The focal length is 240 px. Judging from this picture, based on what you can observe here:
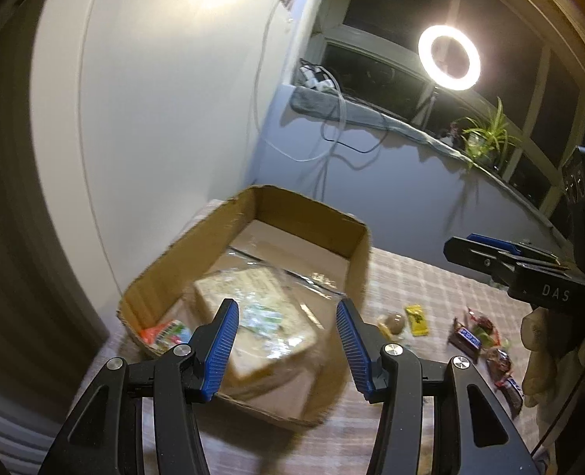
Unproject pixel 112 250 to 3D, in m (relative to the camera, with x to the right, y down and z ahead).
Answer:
(-0.160, 0.011, 0.169)

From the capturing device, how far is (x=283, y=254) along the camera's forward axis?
0.31 meters

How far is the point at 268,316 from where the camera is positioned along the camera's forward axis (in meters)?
0.19

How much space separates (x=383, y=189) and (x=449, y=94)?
1.05 m

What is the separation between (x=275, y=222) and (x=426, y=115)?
0.73 metres

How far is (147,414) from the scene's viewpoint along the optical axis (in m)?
0.12

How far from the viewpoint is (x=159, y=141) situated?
0.641ft

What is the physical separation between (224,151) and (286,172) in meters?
0.36

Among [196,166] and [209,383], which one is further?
[196,166]

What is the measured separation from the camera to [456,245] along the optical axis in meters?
0.14

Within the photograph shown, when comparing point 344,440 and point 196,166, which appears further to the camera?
point 196,166

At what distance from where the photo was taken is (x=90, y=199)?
0.407 ft

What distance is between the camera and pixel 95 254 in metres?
0.14

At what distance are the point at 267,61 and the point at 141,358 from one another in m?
0.55

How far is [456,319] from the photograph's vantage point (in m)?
0.27

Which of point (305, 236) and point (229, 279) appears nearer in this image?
point (229, 279)

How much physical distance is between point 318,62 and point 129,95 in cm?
133.4

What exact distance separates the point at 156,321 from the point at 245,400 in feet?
0.35

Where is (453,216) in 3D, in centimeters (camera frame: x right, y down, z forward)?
(59.0, -8.0, 72.6)

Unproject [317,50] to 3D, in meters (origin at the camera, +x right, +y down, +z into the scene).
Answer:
(0.147, -1.050, 1.029)

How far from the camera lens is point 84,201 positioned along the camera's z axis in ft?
0.37

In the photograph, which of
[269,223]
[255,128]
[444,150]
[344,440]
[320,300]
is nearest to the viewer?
[344,440]

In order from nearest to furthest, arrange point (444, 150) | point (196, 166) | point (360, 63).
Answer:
point (196, 166) → point (444, 150) → point (360, 63)
